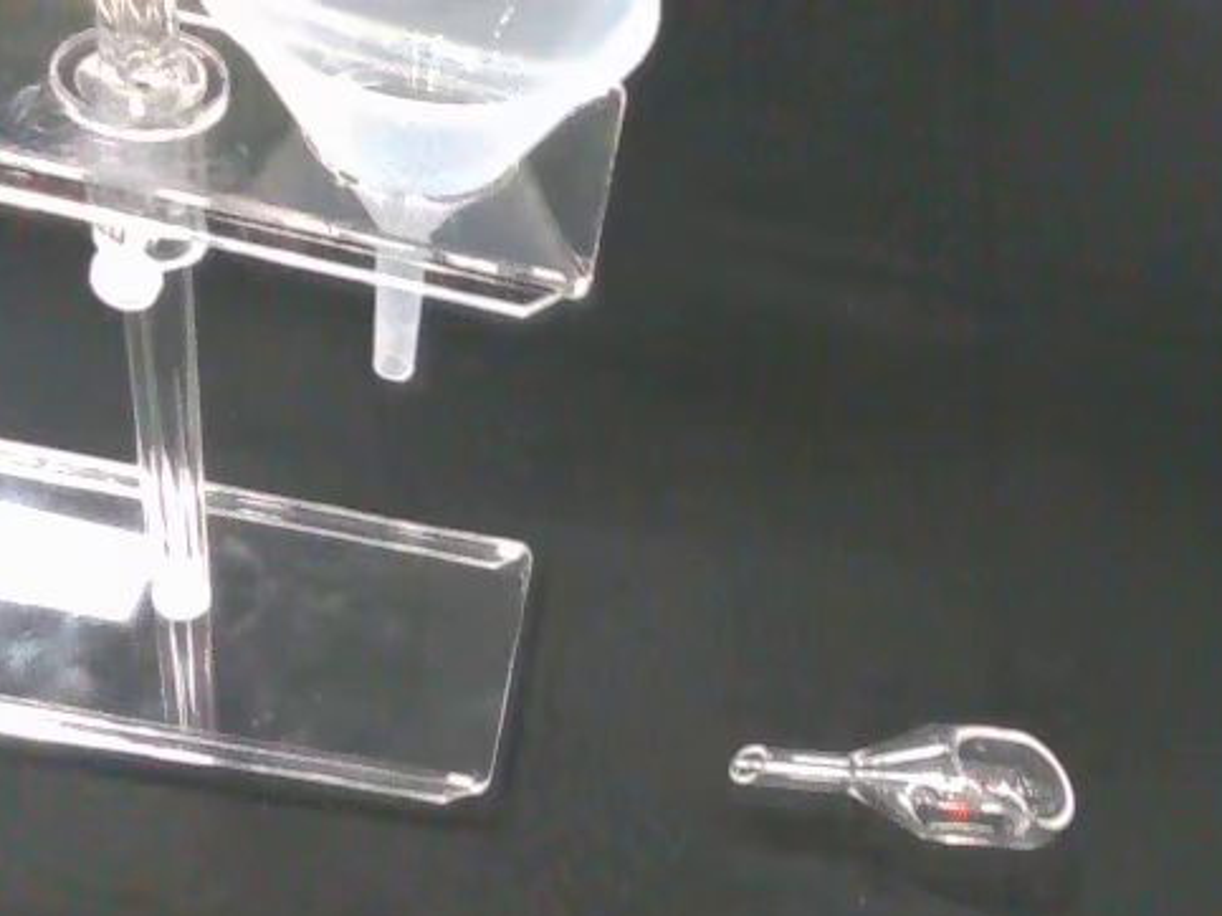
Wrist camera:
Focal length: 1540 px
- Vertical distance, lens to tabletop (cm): 39.4
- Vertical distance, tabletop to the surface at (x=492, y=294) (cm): 18.0
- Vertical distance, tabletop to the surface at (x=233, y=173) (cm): 18.4
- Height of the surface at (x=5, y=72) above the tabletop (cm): 18.4
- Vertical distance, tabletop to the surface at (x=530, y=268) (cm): 18.6
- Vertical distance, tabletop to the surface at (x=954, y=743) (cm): 2.3
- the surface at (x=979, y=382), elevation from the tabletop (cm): 0.0
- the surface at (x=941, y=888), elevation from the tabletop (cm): 0.0
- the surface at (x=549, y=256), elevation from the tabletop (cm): 18.7
